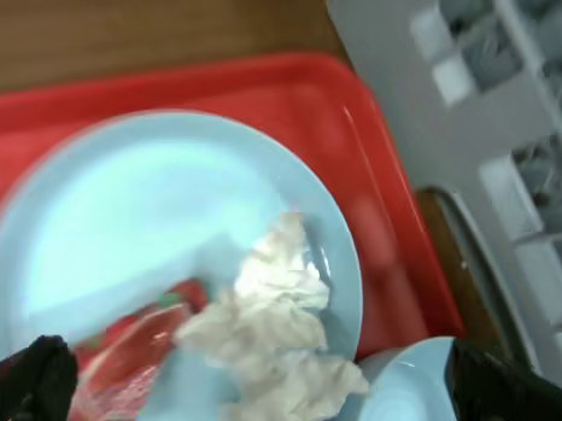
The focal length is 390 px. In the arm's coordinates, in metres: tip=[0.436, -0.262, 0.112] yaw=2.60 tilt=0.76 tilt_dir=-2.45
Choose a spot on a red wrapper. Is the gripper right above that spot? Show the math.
Red wrapper: at (135, 350)
Where the gripper would land: (196, 337)
Error right in the image ≈ -0.027 m
Error up in the image ≈ -0.006 m
Image right, in the arm's axes = (cos(yaw), sin(yaw)) = (cos(2.60), sin(2.60)) = (-0.857, 0.516)
Image up, in the arm's axes = (-sin(yaw), cos(yaw)) = (-0.516, -0.857)
Move = error right · image right + error up · image up = -0.027 · (-0.857, 0.516) + (-0.006) · (-0.516, -0.857) = (0.026, -0.009) m
New position = tip + move = (0.436, -0.262) + (0.026, -0.009) = (0.462, -0.271) m
Length of the move = √(0.026² + (-0.009)²) = 0.028 m
Lined up (within 0.02 m)? 0.028 ≥ 0.02, so no
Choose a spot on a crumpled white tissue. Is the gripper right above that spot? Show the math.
Crumpled white tissue: at (279, 326)
Where the gripper would land: (196, 337)
Error right in the image ≈ 0.041 m
Error up in the image ≈ 0.006 m
Image right, in the arm's axes = (cos(yaw), sin(yaw)) = (cos(2.60), sin(2.60)) = (-0.857, 0.516)
Image up, in the arm's axes = (-sin(yaw), cos(yaw)) = (-0.516, -0.857)
Move = error right · image right + error up · image up = 0.041 · (-0.857, 0.516) + 0.006 · (-0.516, -0.857) = (-0.038, 0.016) m
New position = tip + move = (0.436, -0.262) + (-0.038, 0.016) = (0.398, -0.246) m
Length of the move = √((-0.038)² + 0.016²) = 0.041 m
Lined up (within 0.02 m)? 0.041 ≥ 0.02, so no
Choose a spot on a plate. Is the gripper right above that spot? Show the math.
Plate: at (141, 217)
Where the gripper would land: (196, 337)
Error right in the image ≈ -0.029 m
Error up in the image ≈ 0.061 m
Image right, in the arm's axes = (cos(yaw), sin(yaw)) = (cos(2.60), sin(2.60)) = (-0.857, 0.516)
Image up, in the arm's axes = (-sin(yaw), cos(yaw)) = (-0.516, -0.857)
Move = error right · image right + error up · image up = -0.029 · (-0.857, 0.516) + 0.061 · (-0.516, -0.857) = (-0.007, -0.067) m
New position = tip + move = (0.436, -0.262) + (-0.007, -0.067) = (0.429, -0.329) m
Length of the move = √((-0.007)² + (-0.067)²) = 0.067 m
Lined up (within 0.02 m)? 0.067 ≥ 0.02, so no
